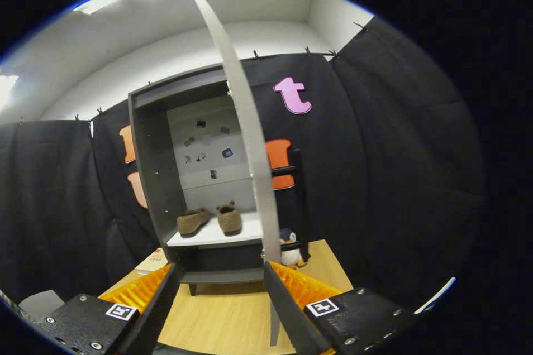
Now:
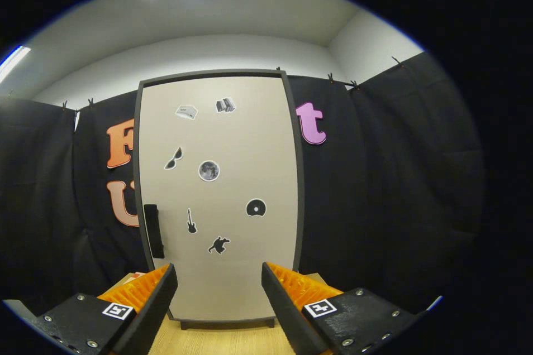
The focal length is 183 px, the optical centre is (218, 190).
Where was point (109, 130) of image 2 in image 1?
[121, 132]
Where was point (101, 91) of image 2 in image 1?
[106, 99]
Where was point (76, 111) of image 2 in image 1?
[89, 121]
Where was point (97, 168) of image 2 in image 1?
[117, 165]
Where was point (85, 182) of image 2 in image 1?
[109, 178]
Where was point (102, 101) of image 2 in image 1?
[110, 108]
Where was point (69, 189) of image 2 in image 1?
[94, 189]
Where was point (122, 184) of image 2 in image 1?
[140, 177]
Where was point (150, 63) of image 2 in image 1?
[143, 64]
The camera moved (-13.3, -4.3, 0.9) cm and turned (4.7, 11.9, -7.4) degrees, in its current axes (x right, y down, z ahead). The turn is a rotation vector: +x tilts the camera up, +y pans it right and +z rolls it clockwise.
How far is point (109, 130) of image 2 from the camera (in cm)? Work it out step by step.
Match in image 1: (121, 132)
Lens distortion: too large to triangulate
Estimated depth ≈ 92.4 cm
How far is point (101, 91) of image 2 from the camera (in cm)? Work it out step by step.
Match in image 1: (106, 99)
Lens distortion: too large to triangulate
Estimated depth ≈ 96.3 cm
